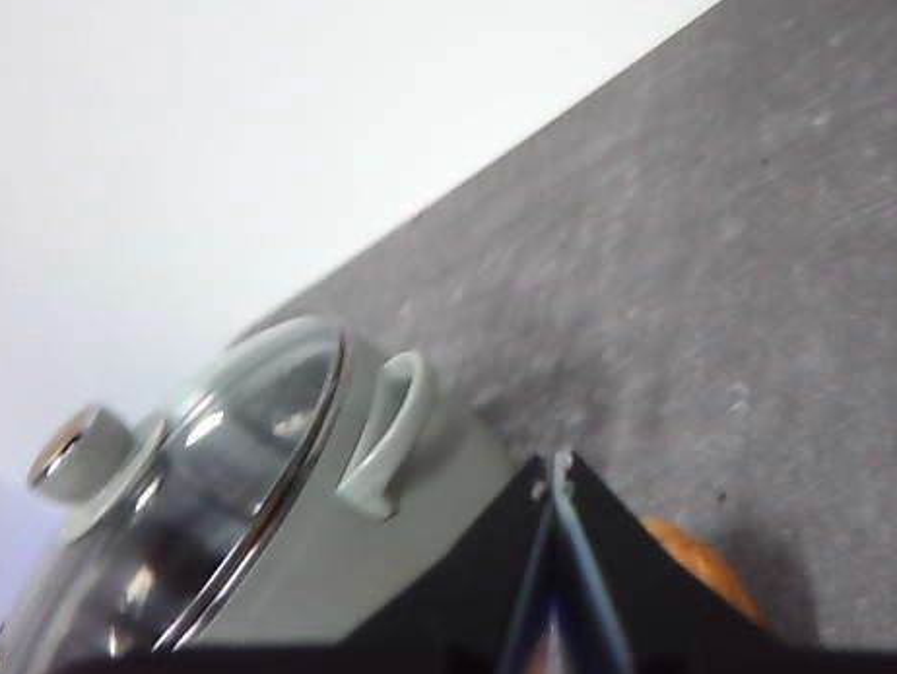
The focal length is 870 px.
<question>What forward distance along the tool axis separates the fingertips from the knob near column 88, row 447? Reply in plain English.</question>
<answer>21.4 centimeters along the approach axis.</answer>
<question>distance left right from fingers to the knob near column 88, row 447? Reply in plain English.</question>
<answer>It's 19.9 centimeters to the left.</answer>
